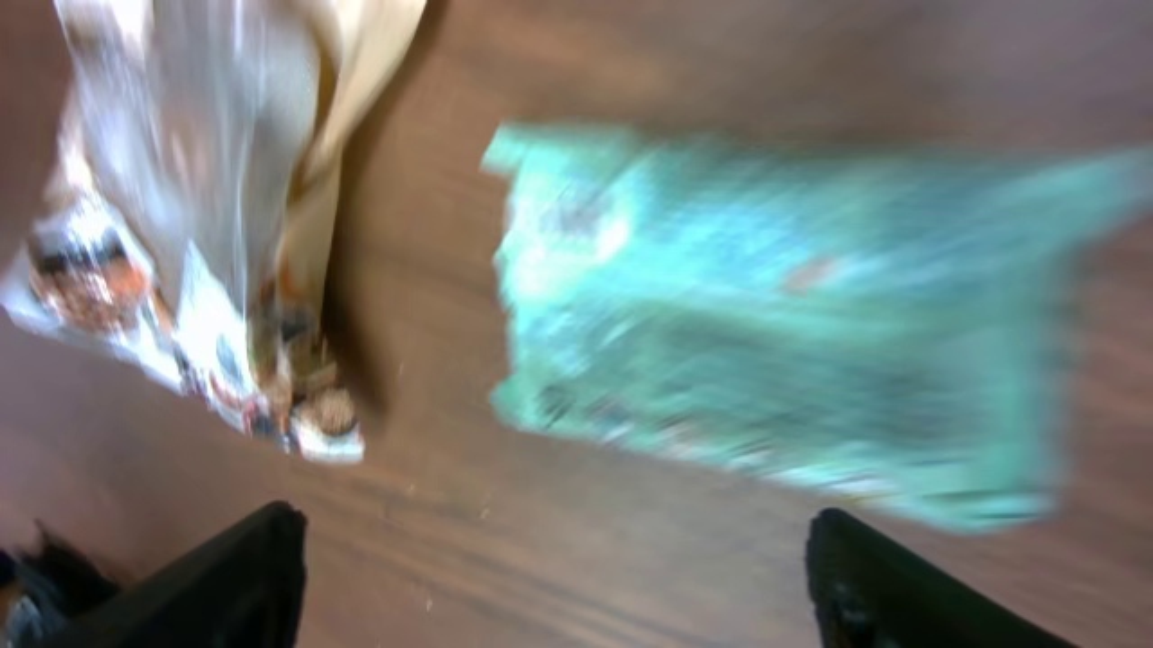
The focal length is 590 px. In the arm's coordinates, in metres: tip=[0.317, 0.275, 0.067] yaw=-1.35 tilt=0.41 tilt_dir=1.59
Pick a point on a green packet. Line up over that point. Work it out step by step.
Green packet: pixel (786, 306)
Going straight down, the gripper lands at: (681, 362)
Offset right in the image ≈ 0.025 m
Offset up in the image ≈ 0.020 m
Image right, in the arm's axes = (cos(yaw), sin(yaw)) = (cos(-1.35), sin(-1.35)) = (0.219, -0.976)
Image up, in the arm's axes = (-sin(yaw), cos(yaw)) = (0.976, 0.219)
Move = offset right * image right + offset up * image up = 0.025 * (0.219, -0.976) + 0.020 * (0.976, 0.219) = (0.025, -0.020) m
Target = tip + move = (0.317, 0.275) + (0.025, -0.020) = (0.342, 0.255) m
Distance to move = sqrt(0.025^2 + (-0.020)^2) = 0.032 m
Lined up before the move (within 0.02 m)? 0.032 >= 0.02, so no
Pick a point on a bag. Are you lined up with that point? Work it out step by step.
Bag: pixel (166, 272)
Going straight down, the gripper lands at: (681, 362)
Offset right in the image ≈ -0.175 m
Offset up in the image ≈ 0.012 m
Image right, in the arm's axes = (cos(yaw), sin(yaw)) = (cos(-1.35), sin(-1.35)) = (0.219, -0.976)
Image up, in the arm's axes = (-sin(yaw), cos(yaw)) = (0.976, 0.219)
Move = offset right * image right + offset up * image up = -0.175 * (0.219, -0.976) + 0.012 * (0.976, 0.219) = (-0.027, 0.173) m
Target = tip + move = (0.317, 0.275) + (-0.027, 0.173) = (0.290, 0.448) m
Distance to move = sqrt((-0.027)^2 + 0.173^2) = 0.175 m
Lined up (within 0.02 m)? 0.175 >= 0.02, so no
